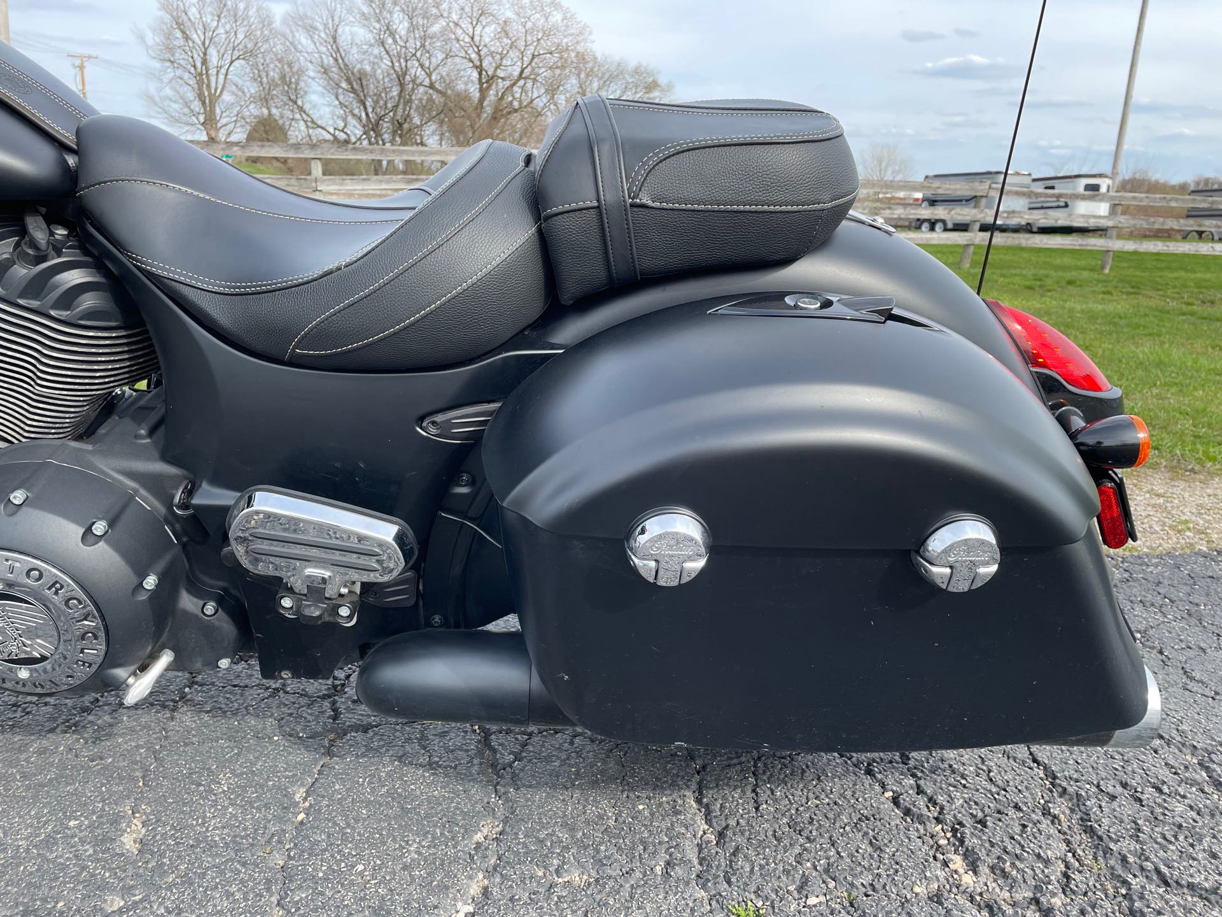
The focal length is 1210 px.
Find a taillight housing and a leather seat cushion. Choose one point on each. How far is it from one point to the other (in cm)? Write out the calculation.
Taillight housing: pixel (1050, 349), depth ≈ 131.8 cm
Leather seat cushion: pixel (326, 251), depth ≈ 116.4 cm
Gap across the image ≈ 75.9 cm
Depth gap = 131.8 - 116.4 = 15.4 cm
Total distance = √(gap across the image² + depth gap²) = √(75.9² + 15.4²) = 77.4 cm
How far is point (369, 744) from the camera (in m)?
1.409
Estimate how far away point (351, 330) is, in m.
1.133
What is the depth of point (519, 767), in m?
1.382
